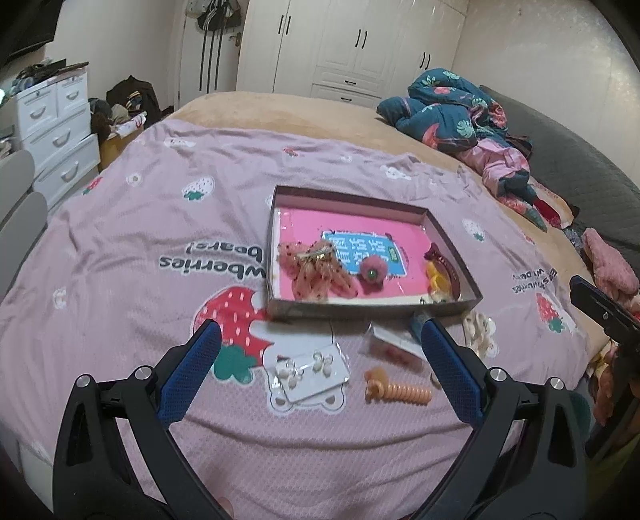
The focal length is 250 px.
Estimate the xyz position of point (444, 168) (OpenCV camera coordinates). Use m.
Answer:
(0.507, -0.351, 0.868)

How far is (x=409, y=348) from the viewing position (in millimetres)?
240

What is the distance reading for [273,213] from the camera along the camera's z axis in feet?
1.185

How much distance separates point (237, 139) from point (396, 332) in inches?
23.04

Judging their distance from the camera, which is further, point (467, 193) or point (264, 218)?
point (467, 193)

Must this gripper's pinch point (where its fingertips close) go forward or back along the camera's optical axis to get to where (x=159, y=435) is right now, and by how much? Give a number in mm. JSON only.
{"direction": "back", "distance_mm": 92}

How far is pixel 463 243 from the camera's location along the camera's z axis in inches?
17.73

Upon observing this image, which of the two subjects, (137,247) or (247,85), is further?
(247,85)

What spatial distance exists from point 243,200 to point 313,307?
234mm

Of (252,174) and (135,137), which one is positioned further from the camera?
(135,137)

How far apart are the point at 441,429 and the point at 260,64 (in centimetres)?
279.5

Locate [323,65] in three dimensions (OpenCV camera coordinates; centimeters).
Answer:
(4.4, -195.3, 199.1)

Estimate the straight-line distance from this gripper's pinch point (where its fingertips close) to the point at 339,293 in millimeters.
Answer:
176

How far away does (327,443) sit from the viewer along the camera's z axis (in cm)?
16.9

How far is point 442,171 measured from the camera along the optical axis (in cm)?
76.6

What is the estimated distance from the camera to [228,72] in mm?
2268

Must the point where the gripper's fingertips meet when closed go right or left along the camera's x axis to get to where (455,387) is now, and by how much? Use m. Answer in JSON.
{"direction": "right", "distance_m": 0.051}

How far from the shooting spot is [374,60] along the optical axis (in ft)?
6.500

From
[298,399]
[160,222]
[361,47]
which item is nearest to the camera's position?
[298,399]

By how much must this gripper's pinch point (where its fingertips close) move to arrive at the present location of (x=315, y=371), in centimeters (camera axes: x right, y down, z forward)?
(-0.4, 7.6, 8.6)

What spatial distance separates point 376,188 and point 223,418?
502 mm

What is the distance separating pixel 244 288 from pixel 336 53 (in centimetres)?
267.4

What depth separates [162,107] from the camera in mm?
2185

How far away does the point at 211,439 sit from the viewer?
0.493ft

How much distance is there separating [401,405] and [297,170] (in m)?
0.460

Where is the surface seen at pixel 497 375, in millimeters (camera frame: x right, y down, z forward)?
(61, 41, 60)

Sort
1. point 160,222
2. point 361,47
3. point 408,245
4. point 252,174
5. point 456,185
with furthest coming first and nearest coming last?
point 361,47 > point 456,185 > point 252,174 > point 408,245 > point 160,222
